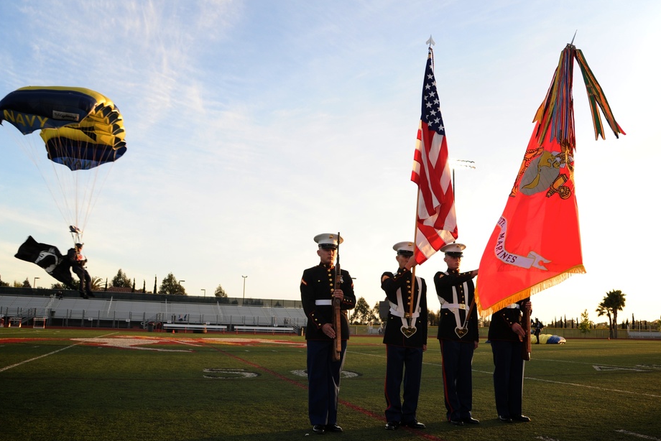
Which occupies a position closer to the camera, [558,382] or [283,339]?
[558,382]

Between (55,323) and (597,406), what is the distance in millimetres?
52296

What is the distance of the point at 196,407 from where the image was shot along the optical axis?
664 centimetres

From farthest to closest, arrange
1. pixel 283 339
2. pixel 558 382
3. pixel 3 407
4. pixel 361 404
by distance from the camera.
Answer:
pixel 283 339, pixel 558 382, pixel 361 404, pixel 3 407

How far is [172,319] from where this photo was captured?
54977 mm

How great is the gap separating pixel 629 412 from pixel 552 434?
197cm

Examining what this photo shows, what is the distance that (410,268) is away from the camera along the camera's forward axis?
633cm

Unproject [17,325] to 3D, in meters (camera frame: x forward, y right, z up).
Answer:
(41.36, -24.42, -8.22)

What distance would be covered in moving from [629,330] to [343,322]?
2281 inches

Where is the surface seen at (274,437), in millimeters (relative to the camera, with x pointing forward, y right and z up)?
(5195, -544, -2115)

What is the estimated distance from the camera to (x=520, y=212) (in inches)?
267

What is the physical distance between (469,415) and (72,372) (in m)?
7.26

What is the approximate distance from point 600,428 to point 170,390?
581cm

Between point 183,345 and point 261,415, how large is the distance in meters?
14.7

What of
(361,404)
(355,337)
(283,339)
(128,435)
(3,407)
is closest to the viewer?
(128,435)

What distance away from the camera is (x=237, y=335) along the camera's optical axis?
125 ft

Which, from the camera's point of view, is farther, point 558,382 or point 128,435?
point 558,382

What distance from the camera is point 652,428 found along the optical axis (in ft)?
19.1

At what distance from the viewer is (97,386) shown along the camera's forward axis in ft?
26.5

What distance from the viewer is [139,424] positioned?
5.57m

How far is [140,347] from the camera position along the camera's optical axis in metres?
17.8

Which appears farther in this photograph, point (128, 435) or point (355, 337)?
point (355, 337)

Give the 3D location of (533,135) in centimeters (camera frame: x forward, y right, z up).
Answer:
(718, 275, 115)
